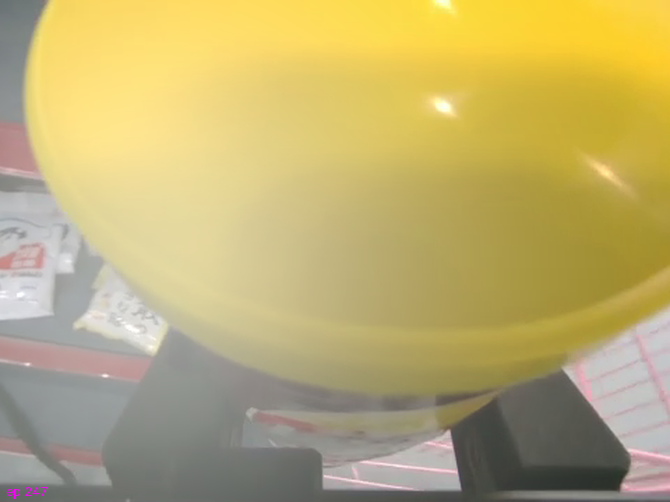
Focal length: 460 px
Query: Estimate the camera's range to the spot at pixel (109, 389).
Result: 99.9cm
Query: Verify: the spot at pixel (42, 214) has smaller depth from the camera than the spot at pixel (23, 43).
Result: No
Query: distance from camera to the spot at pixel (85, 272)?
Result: 71.5cm
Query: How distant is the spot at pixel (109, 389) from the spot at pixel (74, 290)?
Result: 40.9cm
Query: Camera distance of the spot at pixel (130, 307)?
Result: 67.1cm
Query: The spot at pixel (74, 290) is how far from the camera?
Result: 69.4cm
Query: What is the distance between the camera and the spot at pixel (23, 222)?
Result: 69.6cm
